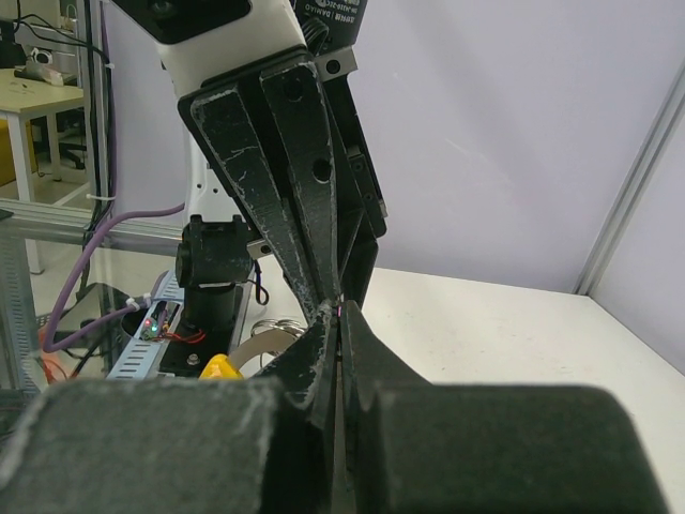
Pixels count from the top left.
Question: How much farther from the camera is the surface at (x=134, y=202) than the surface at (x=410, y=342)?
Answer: It's 0.181 metres farther away.

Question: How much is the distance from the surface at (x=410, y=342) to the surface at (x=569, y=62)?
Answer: About 0.576 metres.

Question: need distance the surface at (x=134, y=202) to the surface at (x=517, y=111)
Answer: Just about 0.736 metres.

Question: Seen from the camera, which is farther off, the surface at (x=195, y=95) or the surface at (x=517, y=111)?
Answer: The more distant is the surface at (x=517, y=111).

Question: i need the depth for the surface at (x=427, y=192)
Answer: It's roughly 0.818 metres from the lens.

